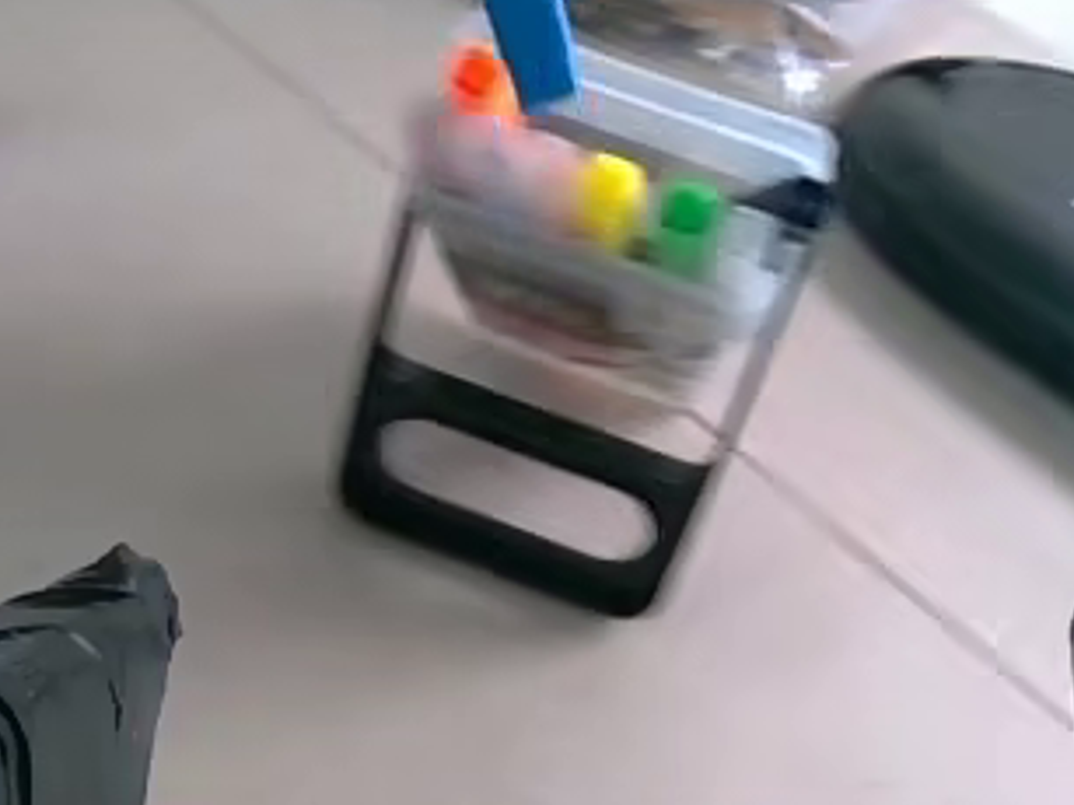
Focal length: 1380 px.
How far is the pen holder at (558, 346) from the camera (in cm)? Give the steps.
Physical size ≈ 10.3 cm
Opposite edges: (473, 560), (666, 79)
Apparent size = sqrt((666 - 473)^2 + (560 - 79)^2) = 518 px
Distance from the camera = focal length * physical size / apparent size = 1380 * 10.3 / 518 = 27.4 cm
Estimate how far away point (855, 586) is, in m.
0.317
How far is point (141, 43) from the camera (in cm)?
42.3
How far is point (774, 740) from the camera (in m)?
0.277
